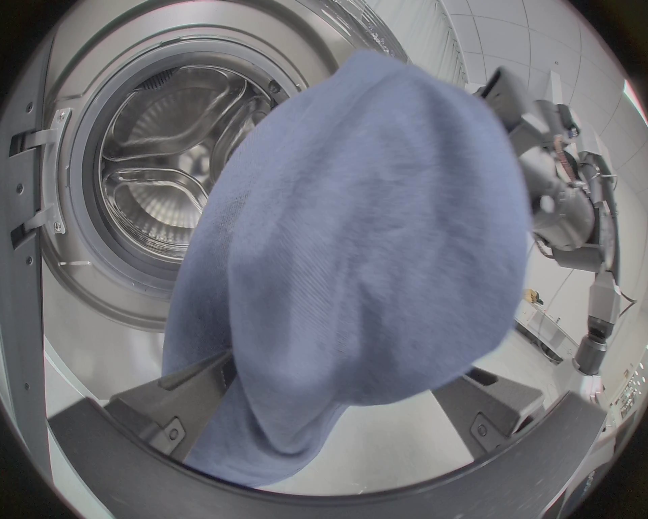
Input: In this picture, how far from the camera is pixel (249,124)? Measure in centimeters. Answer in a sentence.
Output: From the lens, pixel (249,124) is about 37.3 cm away.
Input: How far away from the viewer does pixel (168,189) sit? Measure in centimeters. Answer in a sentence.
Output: The z-distance from the camera to pixel (168,189) is 32.7 cm.
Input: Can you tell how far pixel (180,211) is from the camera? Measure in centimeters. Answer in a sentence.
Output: From the viewpoint of this photo, pixel (180,211) is 36.3 cm away.
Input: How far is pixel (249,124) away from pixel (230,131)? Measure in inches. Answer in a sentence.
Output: The straight-line distance between pixel (249,124) and pixel (230,131) is 2.5 in.
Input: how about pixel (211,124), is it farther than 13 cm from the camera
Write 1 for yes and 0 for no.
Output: 1
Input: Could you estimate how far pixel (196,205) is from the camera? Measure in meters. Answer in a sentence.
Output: The depth of pixel (196,205) is 0.391 m.
